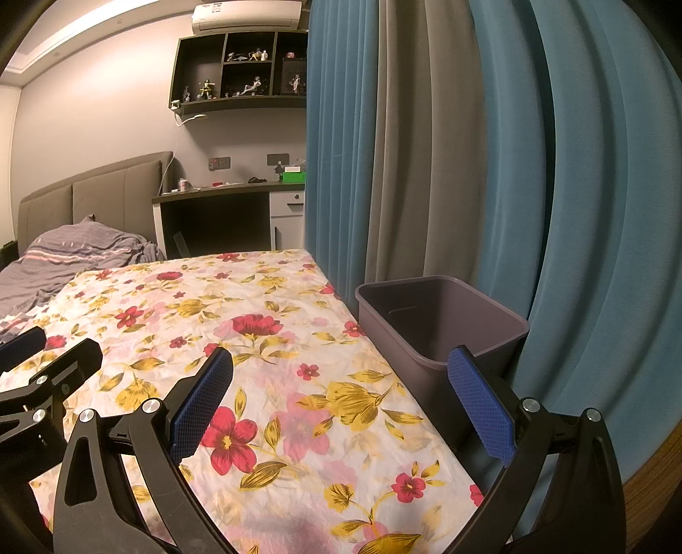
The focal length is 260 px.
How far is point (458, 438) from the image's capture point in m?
0.394

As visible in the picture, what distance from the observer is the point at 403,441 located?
218 millimetres

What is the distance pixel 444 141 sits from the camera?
0.428 m

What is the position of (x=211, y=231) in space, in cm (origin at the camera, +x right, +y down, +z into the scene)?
(-86.4, -33.1, 162.1)

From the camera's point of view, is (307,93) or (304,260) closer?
(304,260)

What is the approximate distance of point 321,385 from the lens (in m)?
0.292

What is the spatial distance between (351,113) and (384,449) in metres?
0.861

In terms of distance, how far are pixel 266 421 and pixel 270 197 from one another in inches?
53.89

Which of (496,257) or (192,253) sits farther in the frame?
(192,253)

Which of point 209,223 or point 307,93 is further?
point 209,223

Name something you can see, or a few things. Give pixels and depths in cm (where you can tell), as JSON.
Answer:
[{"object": "grey plastic bin", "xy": [440, 324], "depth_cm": 53.5}, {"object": "dark desk", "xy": [222, 200]}]

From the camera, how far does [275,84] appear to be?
1377mm

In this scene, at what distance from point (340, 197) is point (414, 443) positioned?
838mm

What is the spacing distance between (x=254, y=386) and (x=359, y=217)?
20.77 inches

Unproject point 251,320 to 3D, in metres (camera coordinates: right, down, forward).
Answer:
(-0.143, 0.067, 0.413)

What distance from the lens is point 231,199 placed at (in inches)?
59.81

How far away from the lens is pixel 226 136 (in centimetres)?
163.4

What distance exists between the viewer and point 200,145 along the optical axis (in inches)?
62.46
